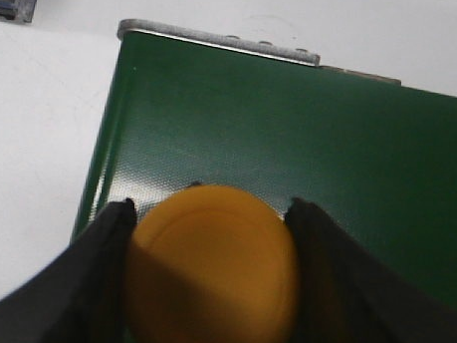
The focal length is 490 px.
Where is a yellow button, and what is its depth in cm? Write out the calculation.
Position in the image: (211, 287)
Opposite edges: (124, 284), (298, 284)
Apparent span = 298 − 124 = 174 px
Actual span ≈ 3.8 cm
Distance = focal length × actual span ÷ apparent span = 490 × 3.8 ÷ 174 = 10.7 cm
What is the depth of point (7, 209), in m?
0.246
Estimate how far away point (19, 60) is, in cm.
26.2
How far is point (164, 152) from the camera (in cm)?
18.5
